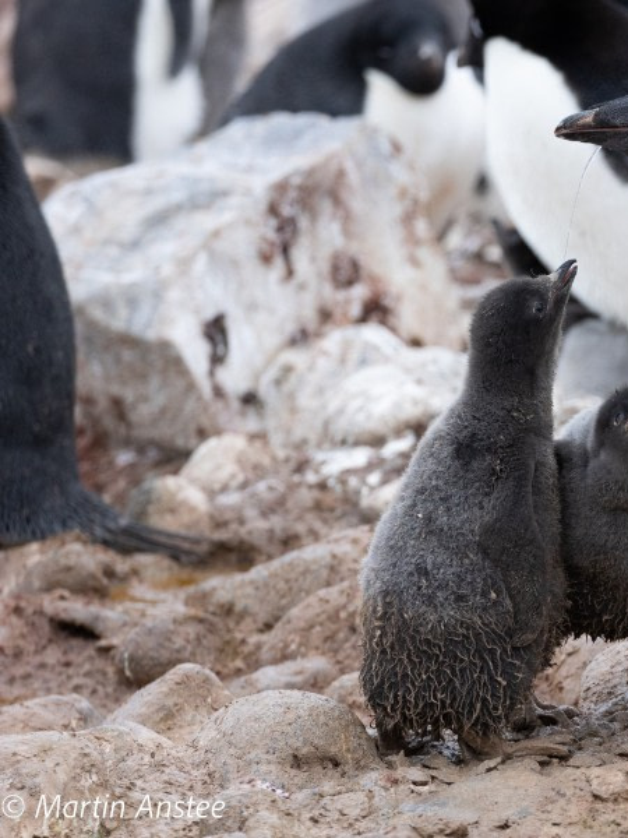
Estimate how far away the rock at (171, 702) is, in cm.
878.9
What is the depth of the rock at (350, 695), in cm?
920.3
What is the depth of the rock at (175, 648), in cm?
1035.9
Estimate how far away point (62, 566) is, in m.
11.937
